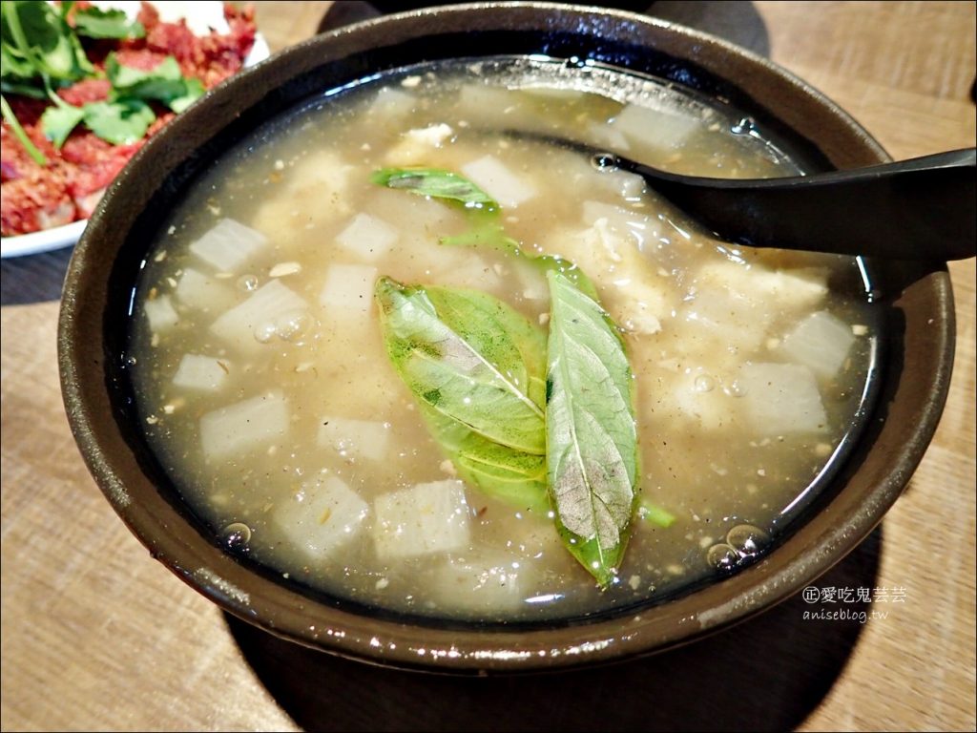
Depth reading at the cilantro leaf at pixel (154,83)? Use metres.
~0.279 meters
